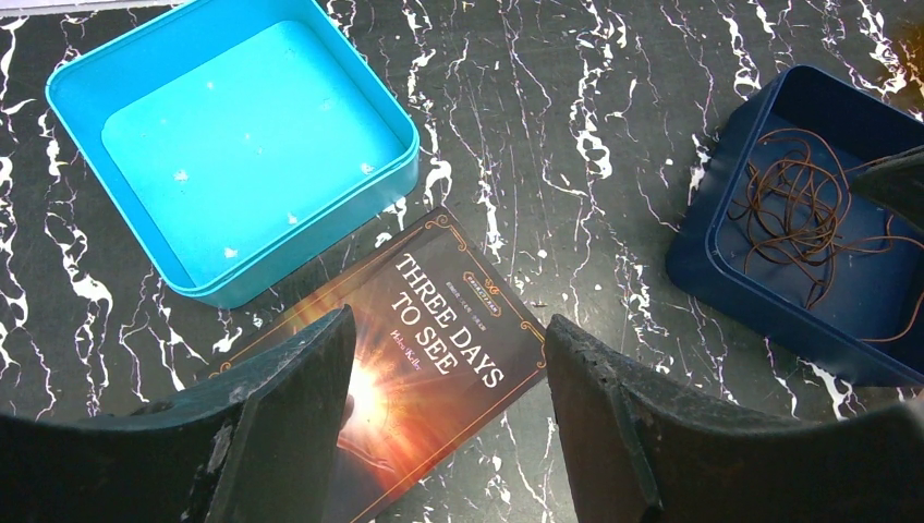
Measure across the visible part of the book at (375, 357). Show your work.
Real size ≈ 14.2 cm
Opposite edges: (320, 288), (451, 450)
Size in the image = √((451 - 320)² + (450 - 288)²) = 208 px
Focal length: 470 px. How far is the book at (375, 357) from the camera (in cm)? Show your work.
Depth = focal length · real size / size in the image = 470 · 14.2 / 208 = 32.1 cm
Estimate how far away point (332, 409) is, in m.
0.124
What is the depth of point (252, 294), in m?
0.326
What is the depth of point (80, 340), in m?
0.320
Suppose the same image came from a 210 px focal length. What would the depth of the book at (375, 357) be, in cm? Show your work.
Depth = focal length · real size / size in the image = 210 · 14.2 / 208 = 14.3 cm
